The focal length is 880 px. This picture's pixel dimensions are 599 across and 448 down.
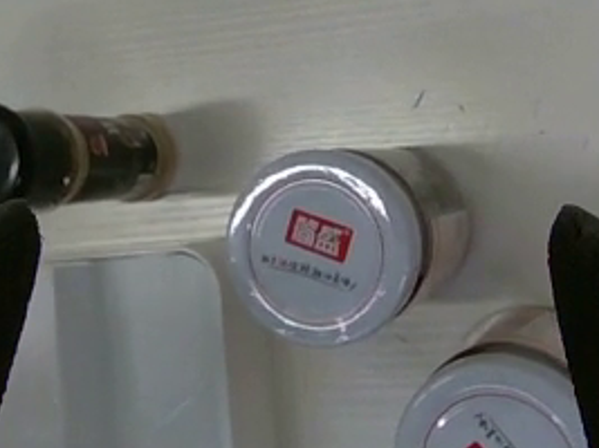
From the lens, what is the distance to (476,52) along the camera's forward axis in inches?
13.51

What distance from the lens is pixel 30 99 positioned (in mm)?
422

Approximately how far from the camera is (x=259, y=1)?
37.5 cm

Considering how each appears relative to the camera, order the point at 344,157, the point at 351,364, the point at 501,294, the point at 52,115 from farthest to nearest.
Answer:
the point at 351,364
the point at 501,294
the point at 52,115
the point at 344,157

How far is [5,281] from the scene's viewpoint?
0.456ft

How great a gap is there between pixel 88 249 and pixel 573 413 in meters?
0.242

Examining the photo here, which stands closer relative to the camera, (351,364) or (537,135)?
(537,135)

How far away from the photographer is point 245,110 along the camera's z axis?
38.2 centimetres

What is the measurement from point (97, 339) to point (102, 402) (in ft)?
0.093

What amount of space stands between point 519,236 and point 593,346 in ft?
0.731

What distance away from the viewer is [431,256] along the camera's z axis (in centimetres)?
28.8

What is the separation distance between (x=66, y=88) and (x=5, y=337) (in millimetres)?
293

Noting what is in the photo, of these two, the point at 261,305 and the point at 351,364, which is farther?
the point at 351,364

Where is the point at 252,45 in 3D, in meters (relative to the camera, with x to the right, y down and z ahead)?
(-0.020, -0.078, 0.378)

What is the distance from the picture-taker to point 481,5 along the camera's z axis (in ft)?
1.118

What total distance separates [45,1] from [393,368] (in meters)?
0.235

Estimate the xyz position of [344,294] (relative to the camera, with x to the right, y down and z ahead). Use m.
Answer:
(0.014, 0.021, 0.271)

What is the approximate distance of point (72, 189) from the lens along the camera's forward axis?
0.331 metres

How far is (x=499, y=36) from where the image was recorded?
13.36 inches

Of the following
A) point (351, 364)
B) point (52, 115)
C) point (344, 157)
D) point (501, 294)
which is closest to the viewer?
point (344, 157)

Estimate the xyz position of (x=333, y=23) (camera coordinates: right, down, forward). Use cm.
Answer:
(1.4, -8.5, 36.4)

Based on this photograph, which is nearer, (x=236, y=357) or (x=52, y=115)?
(x=52, y=115)

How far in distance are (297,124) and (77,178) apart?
9.6 cm
